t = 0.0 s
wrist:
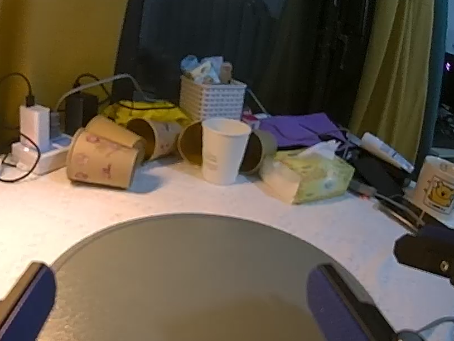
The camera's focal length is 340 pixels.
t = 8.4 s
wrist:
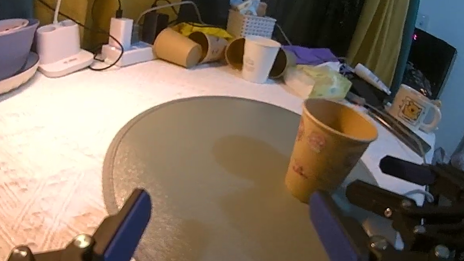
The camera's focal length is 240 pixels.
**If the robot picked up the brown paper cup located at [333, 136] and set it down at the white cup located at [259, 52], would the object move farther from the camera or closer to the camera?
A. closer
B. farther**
B

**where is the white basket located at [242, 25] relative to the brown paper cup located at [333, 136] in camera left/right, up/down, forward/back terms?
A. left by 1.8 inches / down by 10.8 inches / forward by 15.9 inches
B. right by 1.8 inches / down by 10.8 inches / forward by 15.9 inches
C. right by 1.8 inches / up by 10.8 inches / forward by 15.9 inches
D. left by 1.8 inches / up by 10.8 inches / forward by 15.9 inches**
D

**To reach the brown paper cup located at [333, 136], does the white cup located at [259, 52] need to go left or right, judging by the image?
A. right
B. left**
A

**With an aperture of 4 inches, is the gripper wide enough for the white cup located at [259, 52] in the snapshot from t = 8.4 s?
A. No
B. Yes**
B

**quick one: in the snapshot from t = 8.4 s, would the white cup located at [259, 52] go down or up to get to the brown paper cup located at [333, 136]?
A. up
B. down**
B

